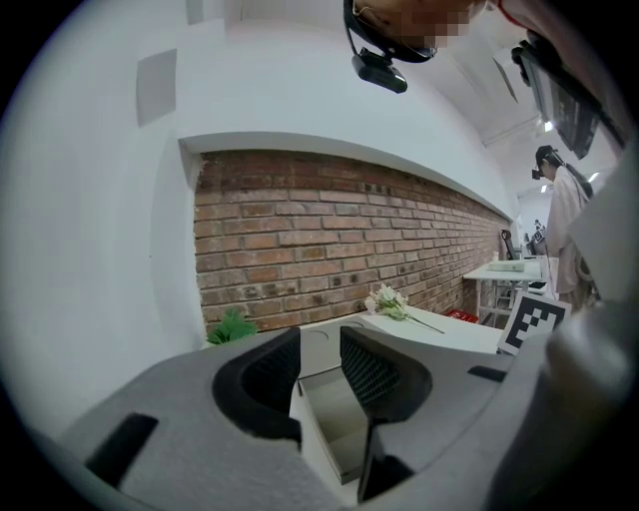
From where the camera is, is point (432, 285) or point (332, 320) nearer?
point (332, 320)

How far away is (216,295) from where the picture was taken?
1.476 feet

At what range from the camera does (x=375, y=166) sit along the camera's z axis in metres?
0.701

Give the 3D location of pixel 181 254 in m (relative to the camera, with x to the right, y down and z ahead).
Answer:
(-0.425, -0.004, 0.367)

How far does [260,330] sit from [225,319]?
0.480 ft

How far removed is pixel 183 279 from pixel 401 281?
2.947ft

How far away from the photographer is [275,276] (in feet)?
1.702

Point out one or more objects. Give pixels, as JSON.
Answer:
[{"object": "drawer", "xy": [333, 424]}]

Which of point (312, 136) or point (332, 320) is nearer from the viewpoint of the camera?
point (312, 136)

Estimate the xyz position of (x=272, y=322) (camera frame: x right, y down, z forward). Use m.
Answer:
(-0.172, 0.244, 0.502)

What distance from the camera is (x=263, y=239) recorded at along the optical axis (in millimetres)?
514

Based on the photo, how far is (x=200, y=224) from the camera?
1.462ft

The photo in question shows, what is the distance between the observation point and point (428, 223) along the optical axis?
81.6cm

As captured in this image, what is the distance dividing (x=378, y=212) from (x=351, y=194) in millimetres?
161

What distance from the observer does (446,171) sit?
724mm

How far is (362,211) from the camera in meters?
0.655

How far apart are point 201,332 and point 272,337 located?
52.5cm
